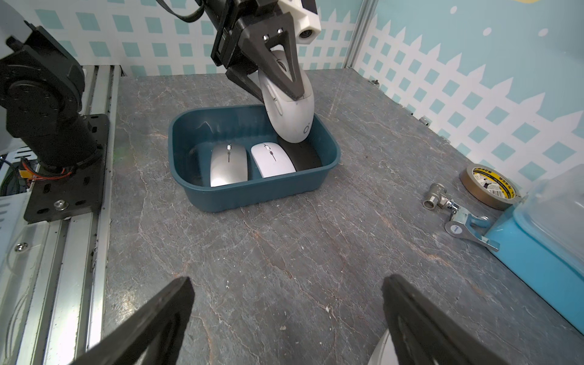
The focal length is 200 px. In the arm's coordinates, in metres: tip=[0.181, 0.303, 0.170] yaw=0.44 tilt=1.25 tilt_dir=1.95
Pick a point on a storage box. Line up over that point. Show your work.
Storage box: pixel (203, 127)
Spot straight below the gripper: (262, 348)
Error right in the image ≈ -0.131 m
Error up in the image ≈ 0.277 m
Image right, in the arm's axes = (cos(yaw), sin(yaw)) = (cos(0.44), sin(0.44)) = (0.905, 0.426)
Image up, in the arm's axes = (-sin(yaw), cos(yaw)) = (-0.426, 0.905)
Move = error right × image right + error up × image up = -0.131 × (0.905, 0.426) + 0.277 × (-0.426, 0.905) = (-0.237, 0.195) m
Target = tip + move = (0.181, 0.303) + (-0.237, 0.195) = (-0.056, 0.498) m
Length of the move = √((-0.237)² + 0.195²) = 0.307 m
Already lined up (within 0.02 m)? 0.307 ≥ 0.02, so no
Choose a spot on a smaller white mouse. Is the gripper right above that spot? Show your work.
Smaller white mouse: pixel (270, 157)
Spot straight below the gripper: (262, 348)
Error right in the image ≈ -0.011 m, after correcting for the viewing angle (in raw pixels, the point is right of the landing spot)
Error up in the image ≈ 0.236 m
Image right, in the arm's axes = (cos(yaw), sin(yaw)) = (cos(0.44), sin(0.44)) = (0.905, 0.426)
Image up, in the arm's axes = (-sin(yaw), cos(yaw)) = (-0.426, 0.905)
Move = error right × image right + error up × image up = -0.011 × (0.905, 0.426) + 0.236 × (-0.426, 0.905) = (-0.110, 0.209) m
Target = tip + move = (0.181, 0.303) + (-0.110, 0.209) = (0.071, 0.512) m
Length of the move = √((-0.110)² + 0.209²) = 0.236 m
Lined up (within 0.02 m)? 0.236 ≥ 0.02, so no
